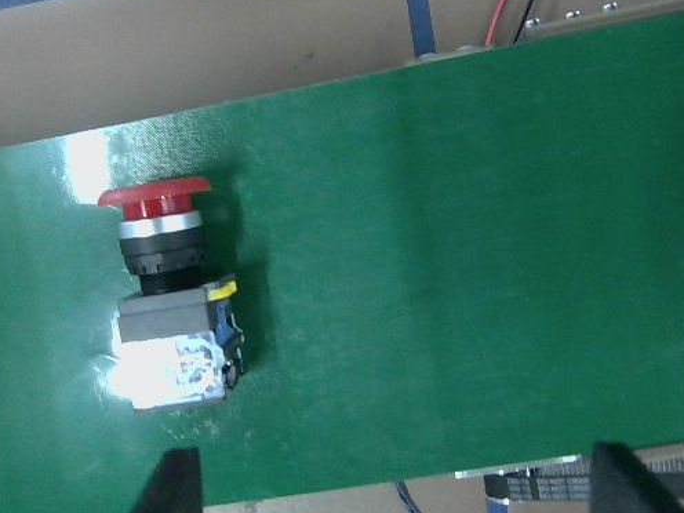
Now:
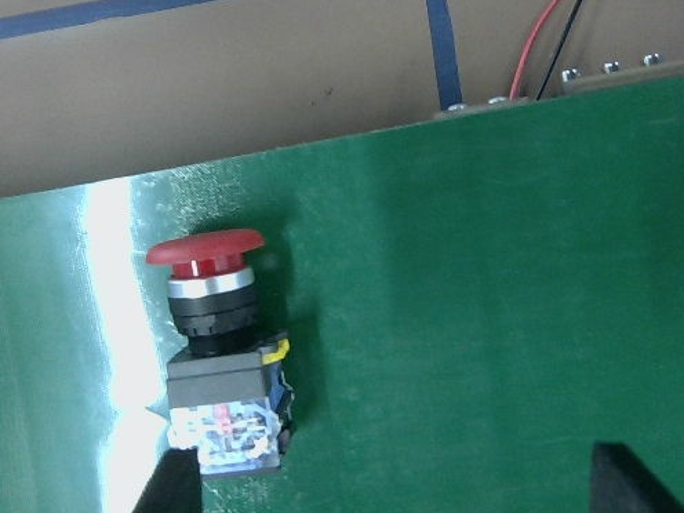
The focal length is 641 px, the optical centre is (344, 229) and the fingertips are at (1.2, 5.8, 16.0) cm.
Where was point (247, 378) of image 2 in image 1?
[193, 313]
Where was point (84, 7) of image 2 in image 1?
out of view
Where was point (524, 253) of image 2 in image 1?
[458, 197]
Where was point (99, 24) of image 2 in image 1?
out of view
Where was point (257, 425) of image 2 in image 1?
[203, 358]
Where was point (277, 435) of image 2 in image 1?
[223, 368]
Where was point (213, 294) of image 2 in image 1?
[160, 233]
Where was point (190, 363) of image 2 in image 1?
[140, 300]
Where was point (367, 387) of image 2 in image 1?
[313, 329]
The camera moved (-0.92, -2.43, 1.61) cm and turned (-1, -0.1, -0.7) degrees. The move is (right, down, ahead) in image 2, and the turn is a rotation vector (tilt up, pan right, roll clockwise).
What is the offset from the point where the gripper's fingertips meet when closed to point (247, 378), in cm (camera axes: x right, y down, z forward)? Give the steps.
Same point in image 1: (193, 313)
Lens distortion: small
Corrected for the turn = (193, 313) rotated by (1, 0.1, 0.7) degrees = (194, 300)
Parallax in y = 300 − 378 = -78 px
Pixels from centre = 300 − 229 = 71 px
Depth = (focal length × move down − pixels from centre × move ahead) / parallax = (641 × (-2.43) − 71 × 1.61) / (-78) = (-1557.63 − 114.31) / (-78) = -1671.94 / (-78) = 21.4 cm
Right of the camera = (x − centre x) × depth / focal length = (247 − 344) × 21.4 / 641 = -3.2 cm
Down from the camera = (y − centre y) × depth / focal length = (378 − 229) × 21.4 / 641 = 5.0 cm
Offset = (right, down, depth) − fingertips = (-3.2, 5.0, 21.4) − (1.2, 5.8, 16.0) = (-4.4, -0.8, 5.4) cm
Between the fingers? no
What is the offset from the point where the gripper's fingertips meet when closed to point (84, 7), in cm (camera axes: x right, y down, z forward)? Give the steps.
Same point in image 1: out of view, so can't triangulate
Depth ≈ 31.1 cm
Right of the camera = (x − centre x) × depth / focal length = (84 − 344) × 31.1 / 641 = -12.6 cm
Down from the camera = (y − centre y) × depth / focal length = (7 − 229) × 31.1 / 641 = -10.8 cm
Offset = (right, down, depth) − fingertips = (-12.6, -10.8, 31.1) − (1.2, 5.8, 16.0) = (-13.8, -16.6, 15.1) cm
Between the fingers? no
